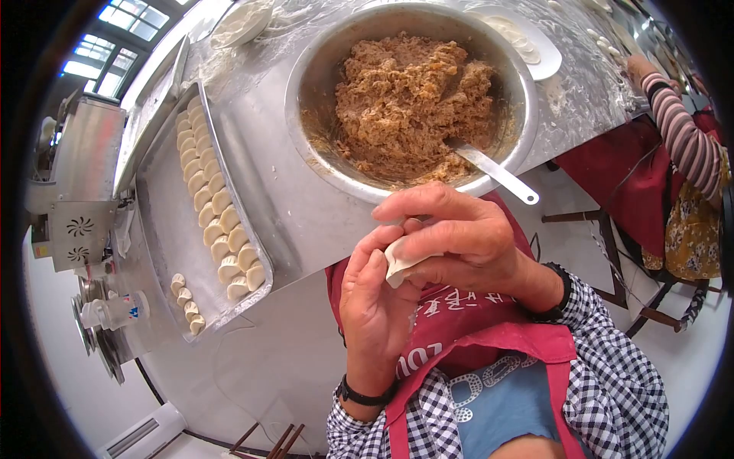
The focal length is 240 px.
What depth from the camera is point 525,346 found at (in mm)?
154

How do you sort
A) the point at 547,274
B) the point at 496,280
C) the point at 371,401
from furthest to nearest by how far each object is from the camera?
1. the point at 371,401
2. the point at 547,274
3. the point at 496,280

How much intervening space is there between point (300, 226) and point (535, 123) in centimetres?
32.6

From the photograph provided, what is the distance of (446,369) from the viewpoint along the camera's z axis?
0.732 ft

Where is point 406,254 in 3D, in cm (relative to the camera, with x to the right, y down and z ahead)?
(1.7, 1.1, 15.7)

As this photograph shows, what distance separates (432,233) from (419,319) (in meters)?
0.177

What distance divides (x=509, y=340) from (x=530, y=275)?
6.2cm

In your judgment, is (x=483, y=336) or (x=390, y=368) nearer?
(x=483, y=336)

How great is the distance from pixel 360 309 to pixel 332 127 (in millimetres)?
229

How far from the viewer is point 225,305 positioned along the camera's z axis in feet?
1.145

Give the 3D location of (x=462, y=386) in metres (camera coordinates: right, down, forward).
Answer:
(0.086, 0.156, 0.201)

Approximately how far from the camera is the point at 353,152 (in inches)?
11.30

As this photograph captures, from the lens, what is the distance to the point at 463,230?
142 mm

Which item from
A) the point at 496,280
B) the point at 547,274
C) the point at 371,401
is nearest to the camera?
the point at 496,280

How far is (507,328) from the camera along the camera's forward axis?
176mm

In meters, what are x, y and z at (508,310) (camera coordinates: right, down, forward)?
(0.157, 0.090, 0.251)

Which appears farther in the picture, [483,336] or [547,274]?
[547,274]

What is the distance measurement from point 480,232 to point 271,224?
0.988 ft

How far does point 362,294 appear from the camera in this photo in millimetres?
177

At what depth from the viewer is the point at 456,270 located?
16.2 cm

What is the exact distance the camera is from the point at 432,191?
15.2cm

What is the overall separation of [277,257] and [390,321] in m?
0.214
